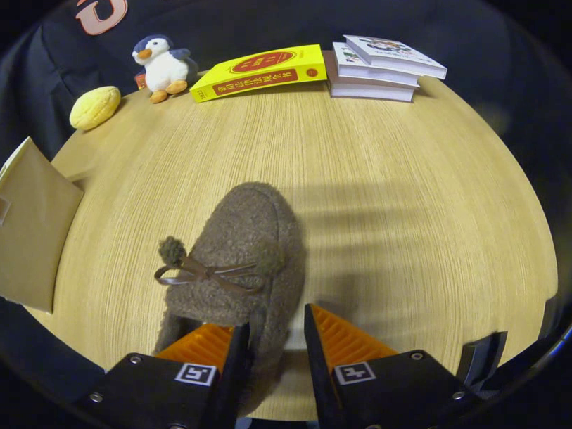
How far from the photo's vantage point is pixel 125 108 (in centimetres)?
48.9

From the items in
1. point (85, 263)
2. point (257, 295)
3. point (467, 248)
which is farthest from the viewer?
point (85, 263)

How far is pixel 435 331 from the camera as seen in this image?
15.5 centimetres

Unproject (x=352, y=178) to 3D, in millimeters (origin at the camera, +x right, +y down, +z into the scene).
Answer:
(75, -45, 248)

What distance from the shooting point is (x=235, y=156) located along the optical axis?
292 millimetres

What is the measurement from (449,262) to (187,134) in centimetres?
42.0

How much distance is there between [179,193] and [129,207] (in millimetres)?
88

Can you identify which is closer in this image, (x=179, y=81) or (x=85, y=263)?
(x=85, y=263)

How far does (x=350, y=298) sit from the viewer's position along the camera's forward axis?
18.7cm

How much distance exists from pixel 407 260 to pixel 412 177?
0.372ft

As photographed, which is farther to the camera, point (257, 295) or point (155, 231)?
point (155, 231)

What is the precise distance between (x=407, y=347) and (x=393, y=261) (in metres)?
0.10

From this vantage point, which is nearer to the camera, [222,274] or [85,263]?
[222,274]

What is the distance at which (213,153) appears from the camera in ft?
0.99

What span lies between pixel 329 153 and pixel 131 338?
34.5 cm

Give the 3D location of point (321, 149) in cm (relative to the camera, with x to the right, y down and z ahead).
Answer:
(4.5, -9.4, 27.8)

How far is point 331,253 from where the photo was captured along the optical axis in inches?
8.31

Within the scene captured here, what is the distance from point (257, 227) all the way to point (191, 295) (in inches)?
2.75

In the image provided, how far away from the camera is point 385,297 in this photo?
0.18m

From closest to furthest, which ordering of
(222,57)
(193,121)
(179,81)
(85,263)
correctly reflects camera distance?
(85,263), (193,121), (179,81), (222,57)

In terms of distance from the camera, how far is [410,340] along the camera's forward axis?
0.16 metres

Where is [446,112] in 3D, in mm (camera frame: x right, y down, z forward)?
(287, -206, 297)

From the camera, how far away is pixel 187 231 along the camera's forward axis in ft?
0.80
